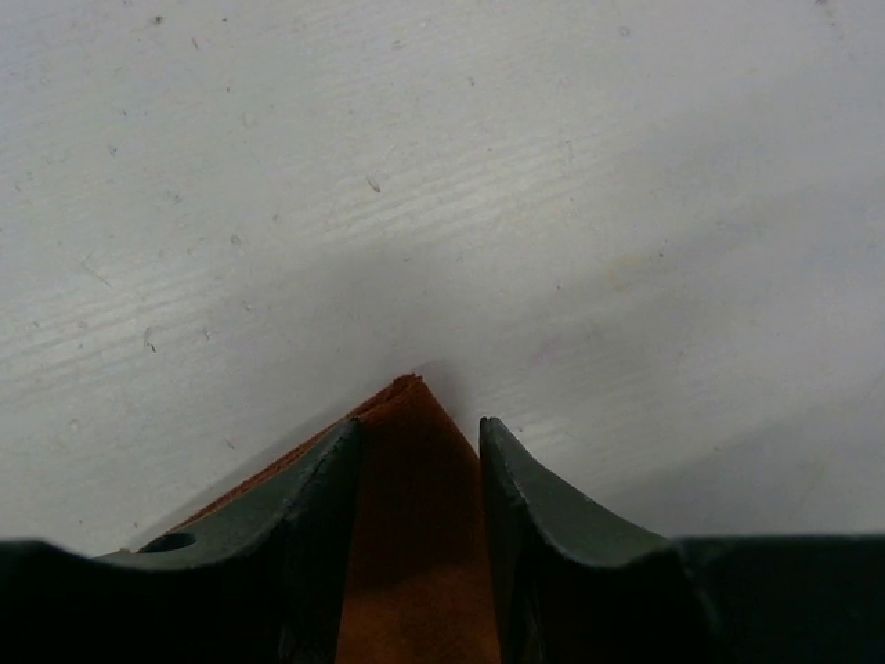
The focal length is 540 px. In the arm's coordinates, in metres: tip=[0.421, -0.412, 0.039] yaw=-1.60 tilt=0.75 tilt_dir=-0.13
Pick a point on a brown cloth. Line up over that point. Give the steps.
Brown cloth: at (419, 584)
Going straight down, the gripper lands at: (419, 413)
Gap right in the picture: about 0.001 m
Gap up in the picture: about -0.055 m
Picture right, in the arm's axes = (cos(yaw), sin(yaw)) = (cos(-1.60), sin(-1.60)) = (-0.029, -1.000)
Picture up, in the arm's axes = (-sin(yaw), cos(yaw)) = (1.000, -0.029)
Move = gap right * picture right + gap up * picture up = 0.001 * (-0.029, -1.000) + (-0.055) * (1.000, -0.029) = (-0.055, 0.001) m
Goal = tip + move = (0.421, -0.412) + (-0.055, 0.001) = (0.366, -0.411) m
Length of the move = sqrt((-0.055)^2 + 0.001^2) = 0.055 m
Lined up before moving (within 0.02 m)? 0.055 >= 0.02, so no
